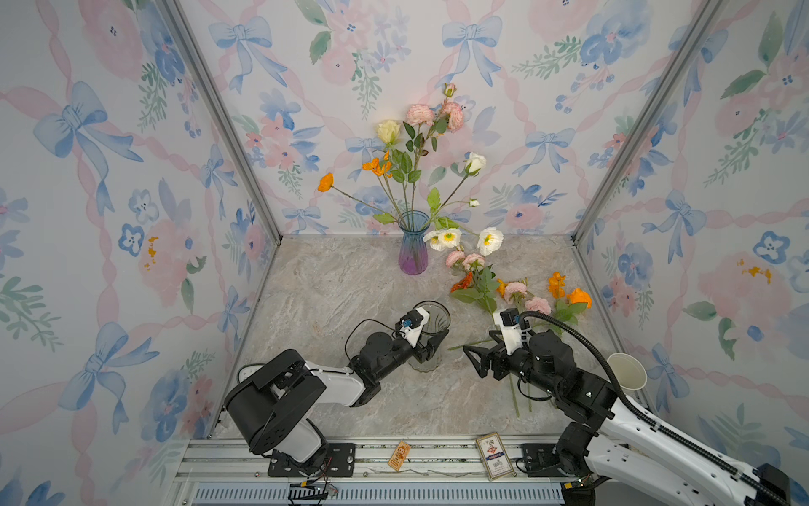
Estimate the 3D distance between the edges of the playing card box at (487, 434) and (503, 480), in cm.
9.8
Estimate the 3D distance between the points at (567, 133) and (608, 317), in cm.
61.6
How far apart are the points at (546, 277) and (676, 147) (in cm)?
49.9
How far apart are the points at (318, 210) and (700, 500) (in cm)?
120.1
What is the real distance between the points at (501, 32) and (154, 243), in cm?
92.3
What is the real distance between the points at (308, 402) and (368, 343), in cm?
21.7
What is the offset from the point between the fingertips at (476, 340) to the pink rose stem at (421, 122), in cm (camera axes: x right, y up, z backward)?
-12.8, 56.7, -9.8
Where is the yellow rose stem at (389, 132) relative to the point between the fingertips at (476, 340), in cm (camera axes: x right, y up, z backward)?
-21.9, 55.8, -13.6
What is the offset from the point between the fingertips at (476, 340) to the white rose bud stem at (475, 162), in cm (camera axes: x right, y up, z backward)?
1.4, 45.3, -8.0
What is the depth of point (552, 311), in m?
1.001
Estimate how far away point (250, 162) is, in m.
1.015
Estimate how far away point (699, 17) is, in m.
0.715
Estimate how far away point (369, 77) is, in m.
0.839
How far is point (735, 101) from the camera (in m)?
0.672
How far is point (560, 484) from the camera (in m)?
0.734
